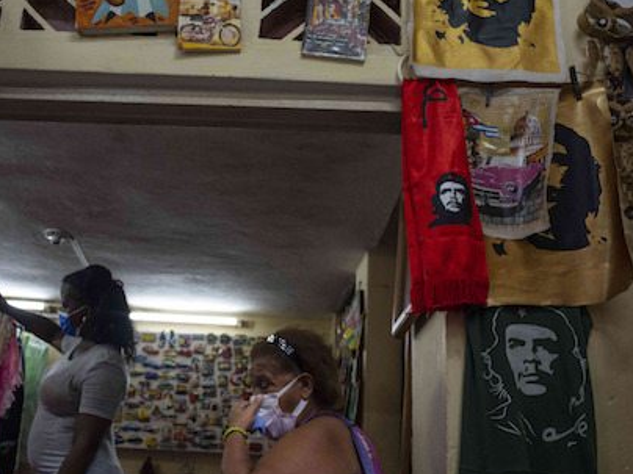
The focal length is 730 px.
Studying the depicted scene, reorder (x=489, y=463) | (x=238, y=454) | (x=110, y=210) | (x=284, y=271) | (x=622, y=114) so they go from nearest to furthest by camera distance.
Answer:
1. (x=238, y=454)
2. (x=489, y=463)
3. (x=622, y=114)
4. (x=110, y=210)
5. (x=284, y=271)

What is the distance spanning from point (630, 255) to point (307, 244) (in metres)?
2.61

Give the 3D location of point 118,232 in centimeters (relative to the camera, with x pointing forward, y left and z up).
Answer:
(492, 137, 4)

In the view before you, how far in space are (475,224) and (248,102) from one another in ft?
3.14

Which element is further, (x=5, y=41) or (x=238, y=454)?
(x=5, y=41)

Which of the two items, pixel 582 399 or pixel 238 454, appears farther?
pixel 582 399

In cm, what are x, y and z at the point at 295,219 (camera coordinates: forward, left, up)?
(468, 14, 11)

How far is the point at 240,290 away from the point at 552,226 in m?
3.77

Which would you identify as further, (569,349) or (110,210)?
(110,210)

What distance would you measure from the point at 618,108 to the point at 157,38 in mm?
1745

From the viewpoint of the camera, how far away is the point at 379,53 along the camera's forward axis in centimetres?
288

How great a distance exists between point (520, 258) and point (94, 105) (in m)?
1.70

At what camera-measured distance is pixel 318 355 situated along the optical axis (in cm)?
227

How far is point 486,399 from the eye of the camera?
2.51 meters

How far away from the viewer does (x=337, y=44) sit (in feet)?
9.29

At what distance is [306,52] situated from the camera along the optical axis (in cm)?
281

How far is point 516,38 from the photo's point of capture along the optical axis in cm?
293

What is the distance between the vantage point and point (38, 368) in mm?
5905

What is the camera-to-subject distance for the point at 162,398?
6.42 meters

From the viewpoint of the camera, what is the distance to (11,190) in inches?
169

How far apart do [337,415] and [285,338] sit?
32 cm

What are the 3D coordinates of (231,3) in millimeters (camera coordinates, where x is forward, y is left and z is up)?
(2861, 336, 902)

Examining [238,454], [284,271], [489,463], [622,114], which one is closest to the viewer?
[238,454]
